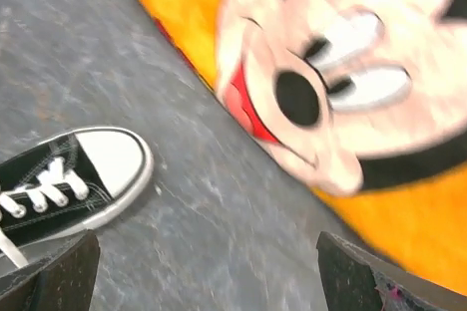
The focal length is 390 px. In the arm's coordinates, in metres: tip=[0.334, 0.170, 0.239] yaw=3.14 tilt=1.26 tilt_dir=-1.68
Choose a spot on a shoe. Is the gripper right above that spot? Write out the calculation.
Shoe: pixel (82, 175)
Where the gripper would land: (136, 304)
Offset right in the image ≈ -0.057 m
Offset up in the image ≈ 0.098 m
Image right, in the arm's axes = (cos(yaw), sin(yaw)) = (cos(3.14), sin(3.14)) = (-1.000, 0.002)
Image up, in the arm's axes = (-sin(yaw), cos(yaw)) = (-0.002, -1.000)
Move = offset right * image right + offset up * image up = -0.057 * (-1.000, 0.002) + 0.098 * (-0.002, -1.000) = (0.057, -0.098) m
Target = tip + move = (0.334, 0.170) + (0.057, -0.098) = (0.391, 0.072) m
Distance to move = sqrt(0.057^2 + (-0.098)^2) = 0.113 m
Lined up (within 0.02 m)? 0.113 >= 0.02, so no
